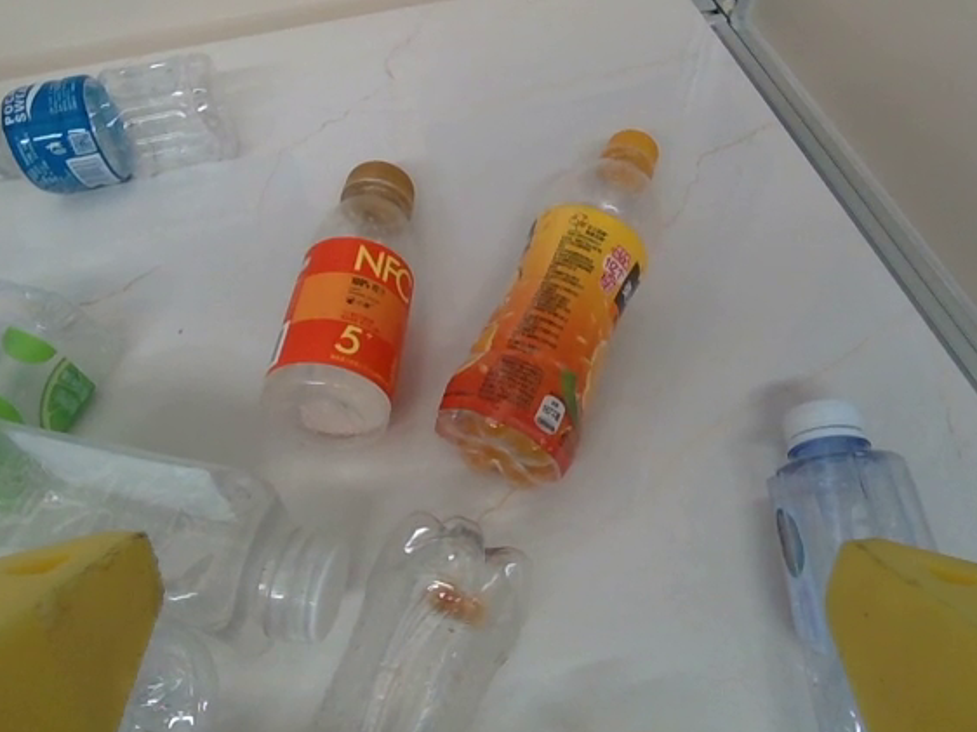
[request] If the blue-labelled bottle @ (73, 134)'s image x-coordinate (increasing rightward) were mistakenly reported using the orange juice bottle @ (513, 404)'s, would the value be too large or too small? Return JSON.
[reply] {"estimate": "too large"}
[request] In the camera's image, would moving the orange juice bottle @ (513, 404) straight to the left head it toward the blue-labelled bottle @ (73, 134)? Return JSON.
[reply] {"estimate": "yes"}
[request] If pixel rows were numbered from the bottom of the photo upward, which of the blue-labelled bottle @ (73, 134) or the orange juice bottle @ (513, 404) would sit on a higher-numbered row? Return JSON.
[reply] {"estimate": "the blue-labelled bottle"}
